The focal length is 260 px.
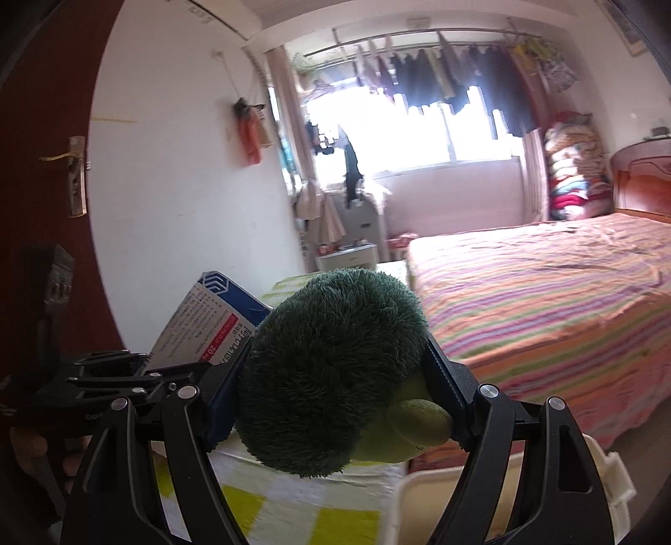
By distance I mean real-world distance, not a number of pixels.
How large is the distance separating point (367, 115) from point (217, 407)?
120.72 inches

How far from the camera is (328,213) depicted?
1.99m

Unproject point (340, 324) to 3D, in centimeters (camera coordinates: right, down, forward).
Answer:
(0.1, 1.8, 9.0)

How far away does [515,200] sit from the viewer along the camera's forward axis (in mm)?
2327

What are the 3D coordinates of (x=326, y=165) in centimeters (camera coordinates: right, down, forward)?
(-9.0, -99.8, 221.4)

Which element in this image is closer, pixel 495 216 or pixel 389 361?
pixel 389 361

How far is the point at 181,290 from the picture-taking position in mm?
829

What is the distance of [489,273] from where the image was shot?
67.1 cm

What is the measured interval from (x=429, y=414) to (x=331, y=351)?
0.137 ft

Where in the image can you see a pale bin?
[420,495]

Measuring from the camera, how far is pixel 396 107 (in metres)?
2.17

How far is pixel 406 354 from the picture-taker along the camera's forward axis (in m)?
0.09

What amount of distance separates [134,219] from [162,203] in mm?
148

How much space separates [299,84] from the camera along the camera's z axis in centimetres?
202.1

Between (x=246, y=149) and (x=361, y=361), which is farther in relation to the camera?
(x=246, y=149)

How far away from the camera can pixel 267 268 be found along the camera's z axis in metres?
1.45

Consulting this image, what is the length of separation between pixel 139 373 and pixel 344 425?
0.15 metres

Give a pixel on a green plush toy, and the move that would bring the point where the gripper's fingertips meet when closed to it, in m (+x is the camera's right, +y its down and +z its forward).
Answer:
[327, 369], offset (-0.004, -0.004, -0.046)
